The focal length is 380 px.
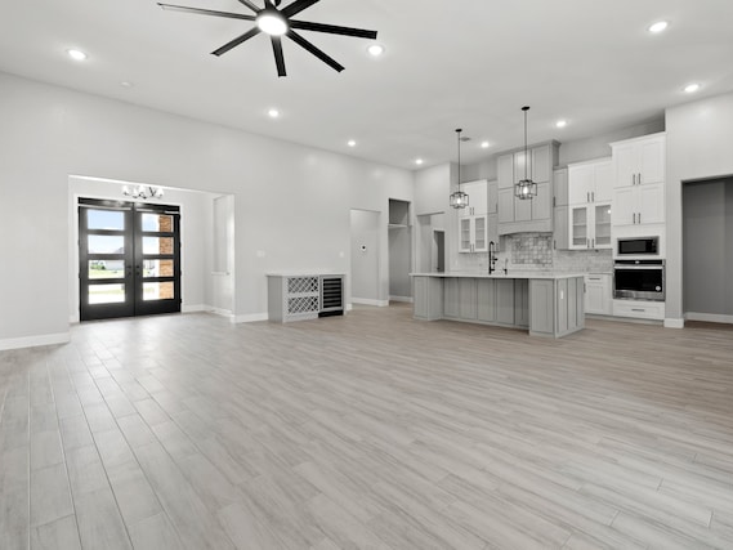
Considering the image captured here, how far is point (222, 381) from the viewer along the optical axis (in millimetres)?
3422

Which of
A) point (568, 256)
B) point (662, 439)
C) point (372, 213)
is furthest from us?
point (372, 213)

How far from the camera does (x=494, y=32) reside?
397 cm

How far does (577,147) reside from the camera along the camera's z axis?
7462 mm

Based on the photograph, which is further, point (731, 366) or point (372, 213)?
point (372, 213)

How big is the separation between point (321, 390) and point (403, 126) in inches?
206

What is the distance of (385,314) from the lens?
775 centimetres

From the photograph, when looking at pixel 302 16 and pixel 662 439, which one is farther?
pixel 302 16

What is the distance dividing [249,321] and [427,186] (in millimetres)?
5540

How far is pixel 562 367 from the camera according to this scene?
147 inches

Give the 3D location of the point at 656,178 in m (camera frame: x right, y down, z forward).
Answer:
(4.77, -1.59, 6.09)

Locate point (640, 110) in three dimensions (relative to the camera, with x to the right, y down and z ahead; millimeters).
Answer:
(4418, -2654, 5969)

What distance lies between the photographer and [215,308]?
831 centimetres

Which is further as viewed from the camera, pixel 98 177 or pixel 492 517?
pixel 98 177

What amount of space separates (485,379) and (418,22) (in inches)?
140

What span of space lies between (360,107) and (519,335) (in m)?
4.23

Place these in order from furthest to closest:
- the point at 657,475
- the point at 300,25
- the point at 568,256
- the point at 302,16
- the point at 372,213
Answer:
the point at 372,213
the point at 568,256
the point at 302,16
the point at 300,25
the point at 657,475

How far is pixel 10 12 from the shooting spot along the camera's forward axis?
374cm

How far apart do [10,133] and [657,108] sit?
9262 millimetres

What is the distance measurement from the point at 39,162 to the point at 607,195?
883 centimetres

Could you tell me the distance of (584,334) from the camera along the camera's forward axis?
548 cm

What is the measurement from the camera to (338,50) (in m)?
4.33

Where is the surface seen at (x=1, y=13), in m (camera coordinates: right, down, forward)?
(-3.54, -2.54, 3.77)
